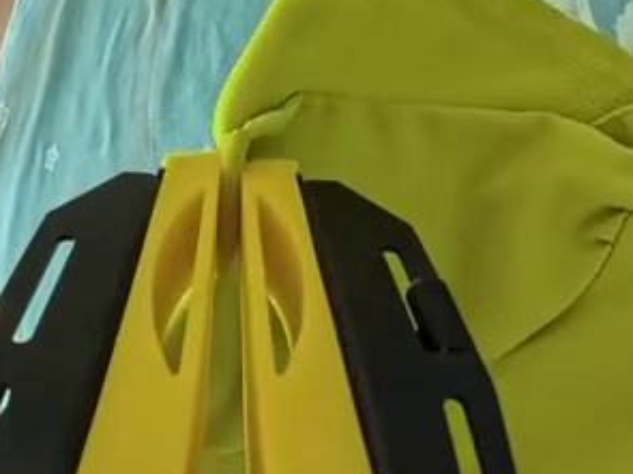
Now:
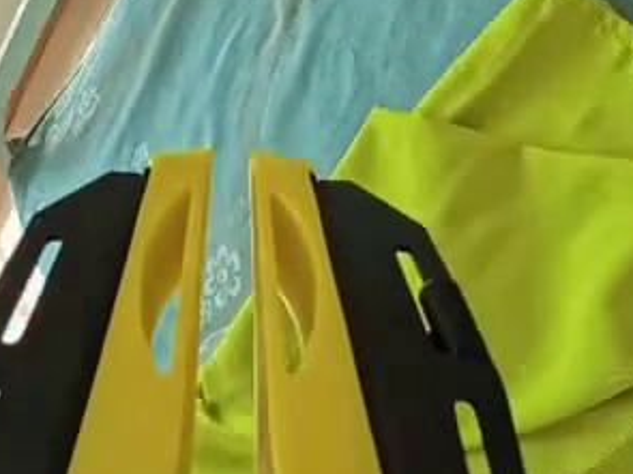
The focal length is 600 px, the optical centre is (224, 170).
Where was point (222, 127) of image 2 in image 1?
[116, 117]
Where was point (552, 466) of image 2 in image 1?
hidden
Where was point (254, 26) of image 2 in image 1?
[132, 19]
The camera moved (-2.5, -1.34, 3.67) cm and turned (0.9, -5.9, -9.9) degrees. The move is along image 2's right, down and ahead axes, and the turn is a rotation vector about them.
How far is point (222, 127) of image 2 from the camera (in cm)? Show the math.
In image 1: (116, 117)
Lens distortion: small
Without the rotation = (116, 117) rotated by (-0.9, 5.9, 9.9) degrees = (188, 115)
Parallax in x = 188 - 222 = -34 px
Pixels from centre = 188 - 224 = -36 px
Depth = (focal length × move right - pixels from centre × move ahead) / parallax = (600 × (-2.5) - (-36) × 3.67) / (-34) = (-1500 - (-132.12)) / (-34) = -1367.88 / (-34) = 40.2 cm
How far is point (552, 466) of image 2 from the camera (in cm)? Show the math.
In image 1: hidden, so can't triangulate
Estimated depth ≈ 17.7 cm
